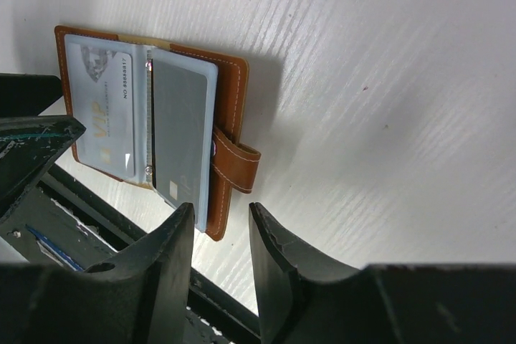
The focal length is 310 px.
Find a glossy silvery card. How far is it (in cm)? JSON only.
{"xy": [99, 59], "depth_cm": 19.4}
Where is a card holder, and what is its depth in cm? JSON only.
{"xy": [234, 164], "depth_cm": 14.9}
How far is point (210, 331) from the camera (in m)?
0.26
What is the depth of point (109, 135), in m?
0.21
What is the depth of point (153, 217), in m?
0.24
